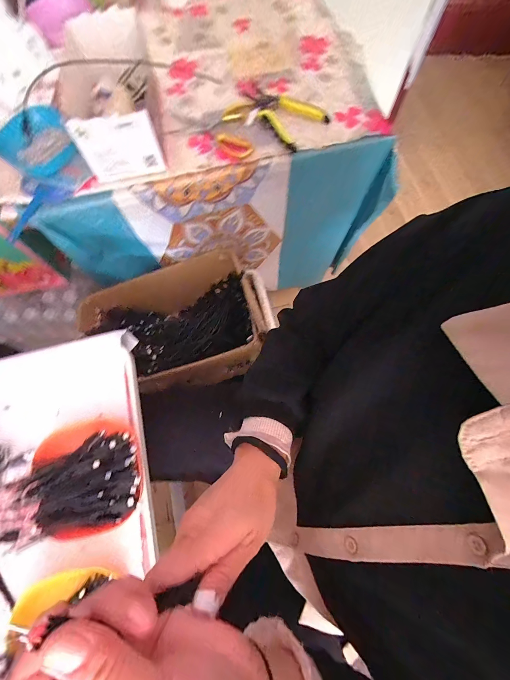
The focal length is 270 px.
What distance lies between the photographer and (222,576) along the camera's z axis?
7.10 inches

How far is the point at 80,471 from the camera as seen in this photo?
1.086 ft

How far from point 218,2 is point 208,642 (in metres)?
1.039

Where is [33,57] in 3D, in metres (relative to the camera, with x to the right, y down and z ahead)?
(-0.402, -0.509, 0.528)

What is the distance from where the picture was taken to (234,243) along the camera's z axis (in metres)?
0.685

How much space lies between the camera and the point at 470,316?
170 mm

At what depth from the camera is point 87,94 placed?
1.594 feet

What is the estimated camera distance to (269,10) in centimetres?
64.1

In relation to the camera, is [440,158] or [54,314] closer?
[54,314]

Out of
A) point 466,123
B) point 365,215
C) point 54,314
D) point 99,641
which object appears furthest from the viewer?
point 466,123

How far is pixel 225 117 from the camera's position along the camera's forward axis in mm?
535

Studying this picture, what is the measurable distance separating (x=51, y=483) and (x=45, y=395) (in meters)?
0.139

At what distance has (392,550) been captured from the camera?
7.93 inches

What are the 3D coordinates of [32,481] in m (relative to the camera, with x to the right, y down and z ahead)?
(-0.278, 0.177, 0.322)

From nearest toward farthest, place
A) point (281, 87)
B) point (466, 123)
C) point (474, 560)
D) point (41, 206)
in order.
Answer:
point (474, 560)
point (41, 206)
point (281, 87)
point (466, 123)

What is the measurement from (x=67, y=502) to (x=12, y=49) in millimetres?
744

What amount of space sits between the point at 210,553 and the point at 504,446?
19.3cm

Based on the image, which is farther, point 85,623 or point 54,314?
point 54,314

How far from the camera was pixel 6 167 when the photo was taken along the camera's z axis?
48.1 cm

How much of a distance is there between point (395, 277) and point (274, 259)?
1.987ft

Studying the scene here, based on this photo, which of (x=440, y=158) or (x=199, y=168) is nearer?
(x=199, y=168)

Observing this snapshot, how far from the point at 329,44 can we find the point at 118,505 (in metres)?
0.869

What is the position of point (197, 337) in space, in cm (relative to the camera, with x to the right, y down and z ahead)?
(-14.9, -0.3, 69.7)
